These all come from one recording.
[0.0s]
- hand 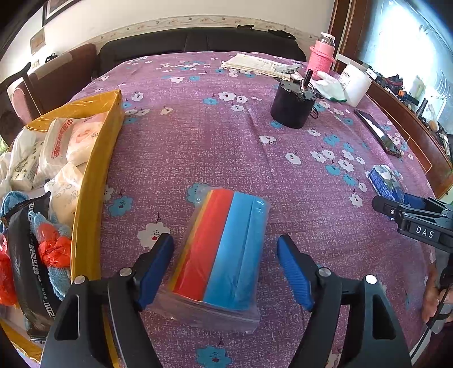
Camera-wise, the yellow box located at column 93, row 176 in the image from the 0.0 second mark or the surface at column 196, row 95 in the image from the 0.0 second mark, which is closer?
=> the yellow box located at column 93, row 176 in the image from the 0.0 second mark
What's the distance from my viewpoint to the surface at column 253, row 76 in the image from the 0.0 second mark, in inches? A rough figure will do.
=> about 14 in
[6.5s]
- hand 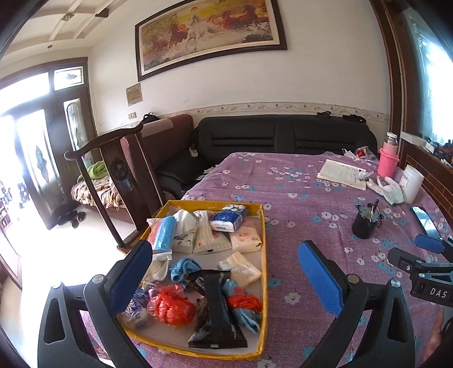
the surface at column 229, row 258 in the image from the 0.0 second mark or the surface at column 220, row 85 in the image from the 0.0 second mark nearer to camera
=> the surface at column 229, row 258 in the image from the 0.0 second mark
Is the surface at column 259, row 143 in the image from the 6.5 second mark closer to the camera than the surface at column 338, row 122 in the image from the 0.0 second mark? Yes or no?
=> no
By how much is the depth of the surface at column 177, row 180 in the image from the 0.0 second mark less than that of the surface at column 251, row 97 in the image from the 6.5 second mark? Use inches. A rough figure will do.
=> 57 in
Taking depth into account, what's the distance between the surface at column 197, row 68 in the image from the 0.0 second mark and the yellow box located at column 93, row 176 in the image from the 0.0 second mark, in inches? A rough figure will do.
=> about 15 in
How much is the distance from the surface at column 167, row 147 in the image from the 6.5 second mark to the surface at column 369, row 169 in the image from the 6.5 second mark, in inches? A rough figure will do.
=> about 60 in
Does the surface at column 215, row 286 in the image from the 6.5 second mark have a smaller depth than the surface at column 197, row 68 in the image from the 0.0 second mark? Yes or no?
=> yes
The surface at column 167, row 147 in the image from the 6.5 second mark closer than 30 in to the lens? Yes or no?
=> no
